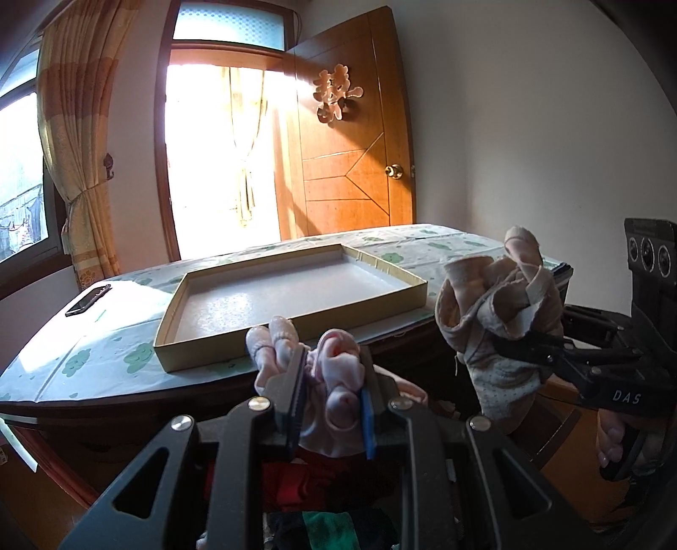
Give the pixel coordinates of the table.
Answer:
[106,339]

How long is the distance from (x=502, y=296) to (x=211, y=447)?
0.476 feet

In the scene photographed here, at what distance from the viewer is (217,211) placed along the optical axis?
2.679m

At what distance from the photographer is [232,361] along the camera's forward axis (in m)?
0.215

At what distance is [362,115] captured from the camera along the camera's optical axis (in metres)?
0.990

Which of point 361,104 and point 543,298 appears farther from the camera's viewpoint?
point 361,104

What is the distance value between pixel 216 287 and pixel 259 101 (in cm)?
322.7

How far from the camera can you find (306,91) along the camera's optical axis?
1.129 meters

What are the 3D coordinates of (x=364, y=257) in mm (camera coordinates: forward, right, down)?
(426, 55, -53)

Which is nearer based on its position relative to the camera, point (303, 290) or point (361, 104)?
point (303, 290)

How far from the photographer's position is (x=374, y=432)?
0.068 m

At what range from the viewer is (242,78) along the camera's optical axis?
2224 millimetres

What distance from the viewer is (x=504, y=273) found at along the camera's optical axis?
0.121m

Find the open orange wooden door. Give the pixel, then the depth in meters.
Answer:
(351, 140), 1.084 meters

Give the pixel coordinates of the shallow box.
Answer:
(296, 330)

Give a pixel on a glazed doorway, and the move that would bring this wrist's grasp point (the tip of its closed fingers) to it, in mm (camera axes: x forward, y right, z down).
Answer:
(220, 148), offset (2339, -1279, -1665)

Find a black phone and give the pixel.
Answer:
[88, 299]

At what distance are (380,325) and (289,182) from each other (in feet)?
4.865

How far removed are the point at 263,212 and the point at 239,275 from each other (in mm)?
2855

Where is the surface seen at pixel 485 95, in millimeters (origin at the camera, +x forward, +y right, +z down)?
(677, 617, -779)

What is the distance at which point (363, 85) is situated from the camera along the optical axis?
36.13 inches

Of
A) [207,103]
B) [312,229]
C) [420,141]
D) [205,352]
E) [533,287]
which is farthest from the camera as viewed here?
[207,103]
